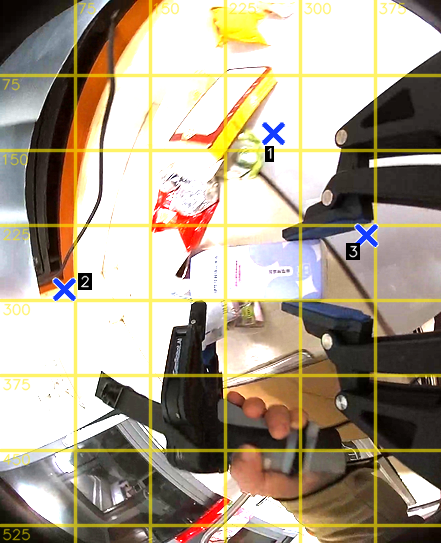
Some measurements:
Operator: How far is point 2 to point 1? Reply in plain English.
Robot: Roughly 49.3cm in a straight line.
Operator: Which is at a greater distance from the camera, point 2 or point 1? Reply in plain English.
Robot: Point 2.
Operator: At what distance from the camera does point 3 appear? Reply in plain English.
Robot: That's 14.7cm.
